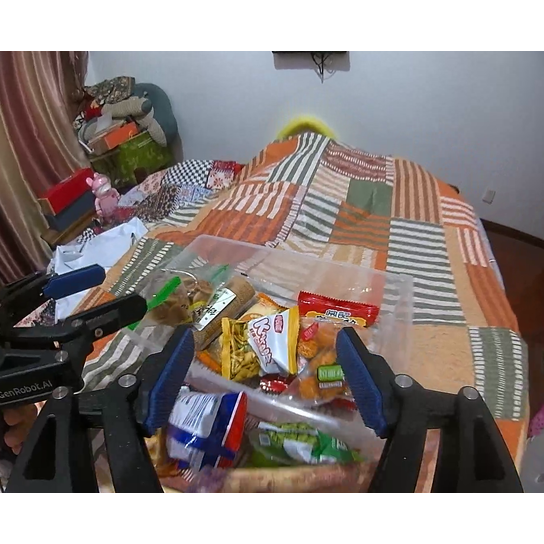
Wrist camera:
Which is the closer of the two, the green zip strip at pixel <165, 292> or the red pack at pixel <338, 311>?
The green zip strip is closer to the camera.
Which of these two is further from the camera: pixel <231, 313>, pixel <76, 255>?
I think pixel <76, 255>.
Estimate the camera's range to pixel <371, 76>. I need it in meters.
Roughly 0.946 metres.
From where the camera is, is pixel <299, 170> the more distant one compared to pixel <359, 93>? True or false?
False.
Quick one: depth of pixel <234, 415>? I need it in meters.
Maybe 0.142 metres.
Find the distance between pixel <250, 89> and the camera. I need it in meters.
The camera is 1.184 metres from pixel <250, 89>.
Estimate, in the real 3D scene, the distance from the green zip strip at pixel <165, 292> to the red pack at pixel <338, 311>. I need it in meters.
Around 0.173 metres, point to point.
